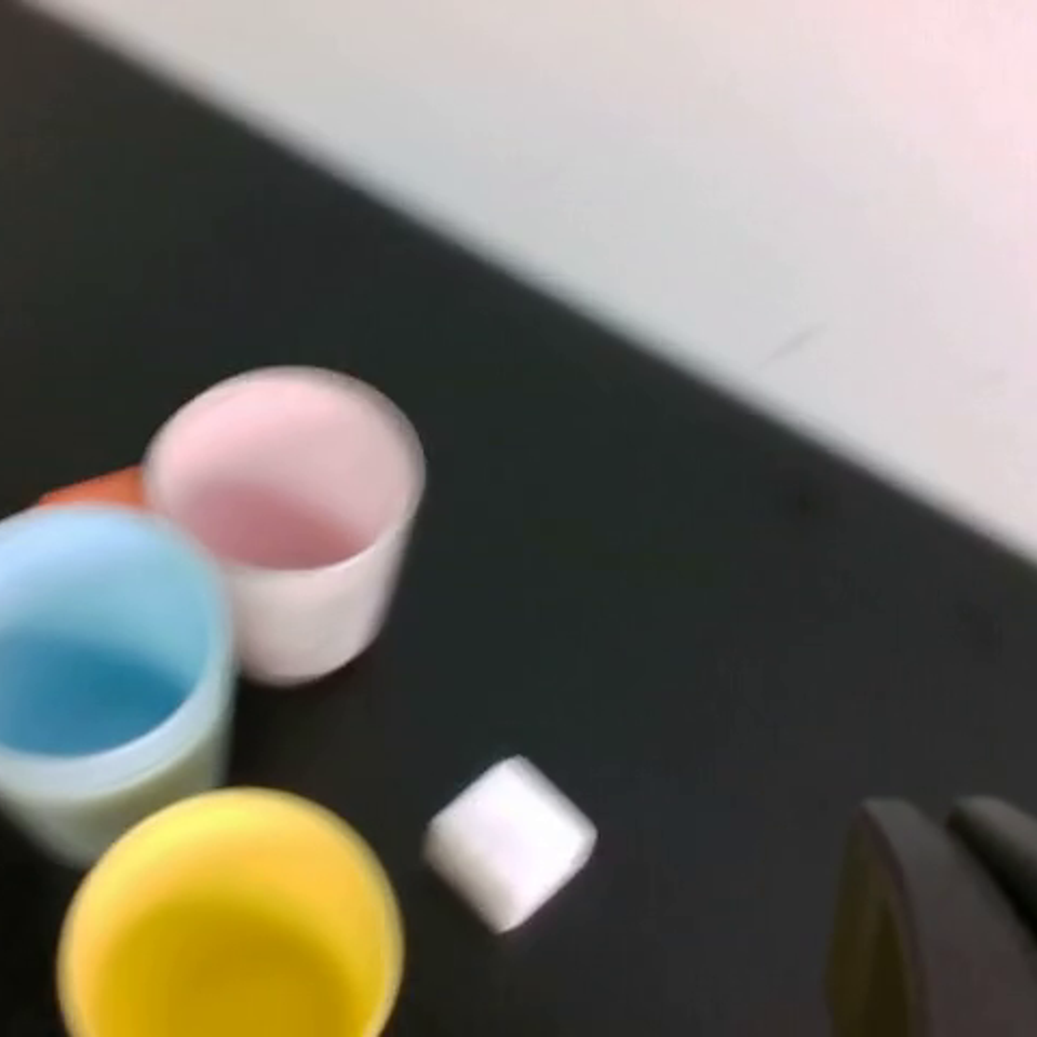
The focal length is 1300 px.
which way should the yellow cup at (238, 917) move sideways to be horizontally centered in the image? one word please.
right
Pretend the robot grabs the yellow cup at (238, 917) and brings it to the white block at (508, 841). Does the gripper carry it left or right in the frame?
right
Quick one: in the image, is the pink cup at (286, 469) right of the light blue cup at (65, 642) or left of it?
right
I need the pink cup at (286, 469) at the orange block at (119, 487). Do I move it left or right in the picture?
left
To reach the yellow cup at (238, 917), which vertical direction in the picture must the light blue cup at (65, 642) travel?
down
